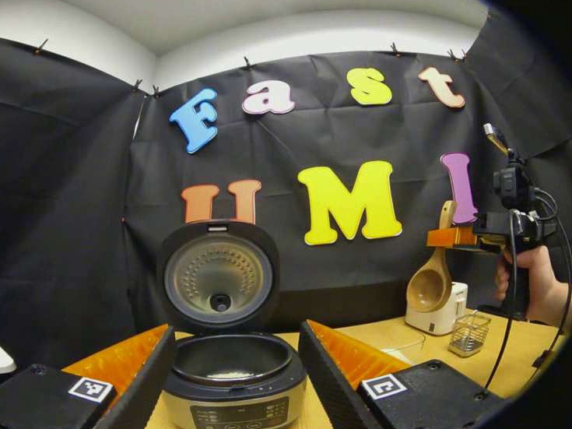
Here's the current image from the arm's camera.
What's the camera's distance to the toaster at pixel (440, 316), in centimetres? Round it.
52 centimetres.
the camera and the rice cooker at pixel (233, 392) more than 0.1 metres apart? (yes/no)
Yes
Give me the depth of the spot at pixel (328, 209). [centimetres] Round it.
Roughly 81 centimetres.
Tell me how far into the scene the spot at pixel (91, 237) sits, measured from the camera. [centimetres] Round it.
Depth: 72 centimetres.
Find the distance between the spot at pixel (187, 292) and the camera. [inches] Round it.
I'd estimate 15 inches.
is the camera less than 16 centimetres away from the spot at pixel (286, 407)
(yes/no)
No
